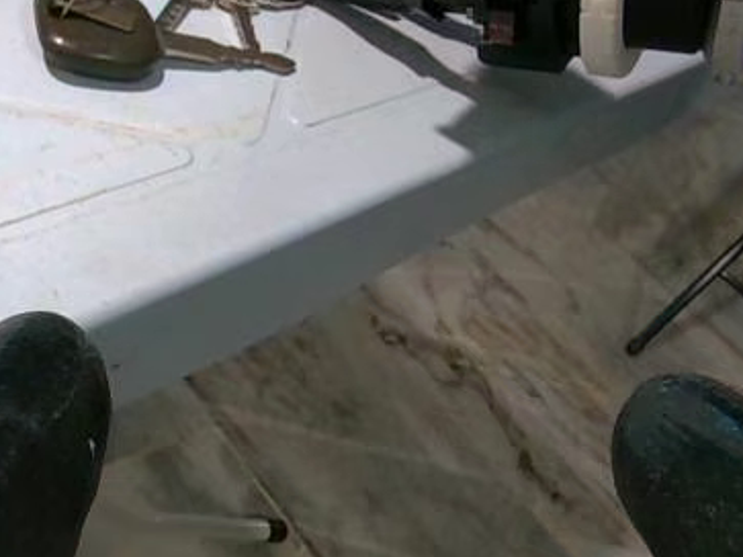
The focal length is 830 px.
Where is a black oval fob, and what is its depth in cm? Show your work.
Location: (101, 39)
Edges: (37, 27), (155, 36)
Span in pixels = √((155 − 37)² + (36 − 27)²) = 118 px
Real span ≈ 3.1 cm
Distance from the camera = focal length × real span / span in pixels = 830 × 3.1 / 118 = 21.8 cm
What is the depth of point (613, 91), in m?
0.306
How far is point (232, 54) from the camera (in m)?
0.251
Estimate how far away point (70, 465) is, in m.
0.085
